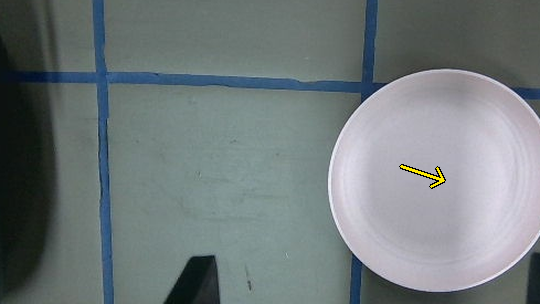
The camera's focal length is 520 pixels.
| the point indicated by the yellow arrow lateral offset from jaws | 8.0 cm to the right |
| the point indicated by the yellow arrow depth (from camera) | 47.0 cm |
